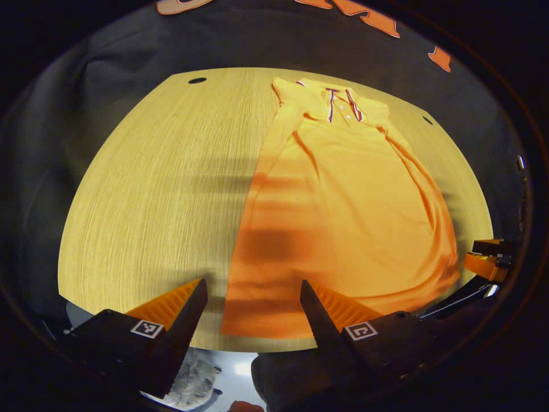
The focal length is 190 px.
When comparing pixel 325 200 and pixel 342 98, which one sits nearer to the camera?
pixel 325 200

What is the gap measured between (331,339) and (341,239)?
5.71 inches

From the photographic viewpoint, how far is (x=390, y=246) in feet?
0.653

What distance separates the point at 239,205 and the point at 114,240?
179mm

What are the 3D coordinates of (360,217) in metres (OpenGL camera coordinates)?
(0.111, -0.016, -0.217)

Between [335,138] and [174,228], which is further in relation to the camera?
[335,138]

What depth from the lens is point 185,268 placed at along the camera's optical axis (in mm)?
169

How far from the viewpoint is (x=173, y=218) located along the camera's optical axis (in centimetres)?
19.5

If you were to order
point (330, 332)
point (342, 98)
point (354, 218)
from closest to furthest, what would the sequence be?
1. point (330, 332)
2. point (354, 218)
3. point (342, 98)

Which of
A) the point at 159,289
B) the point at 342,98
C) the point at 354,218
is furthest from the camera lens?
the point at 342,98

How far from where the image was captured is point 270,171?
23.8cm

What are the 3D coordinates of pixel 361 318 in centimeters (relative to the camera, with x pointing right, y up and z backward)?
(5.3, -7.3, -7.9)

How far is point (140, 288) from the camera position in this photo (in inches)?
5.81

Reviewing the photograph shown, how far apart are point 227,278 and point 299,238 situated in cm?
9.0

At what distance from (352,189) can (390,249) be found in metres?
0.106

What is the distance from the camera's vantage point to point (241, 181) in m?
0.228

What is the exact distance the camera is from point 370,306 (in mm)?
158

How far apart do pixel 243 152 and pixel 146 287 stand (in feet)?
0.793

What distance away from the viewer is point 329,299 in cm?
11.0

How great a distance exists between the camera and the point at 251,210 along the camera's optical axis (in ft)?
0.679

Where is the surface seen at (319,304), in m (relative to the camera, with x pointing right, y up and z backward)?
(0.031, -0.073, -0.102)

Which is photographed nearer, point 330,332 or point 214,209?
point 330,332

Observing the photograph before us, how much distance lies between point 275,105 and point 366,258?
359 mm
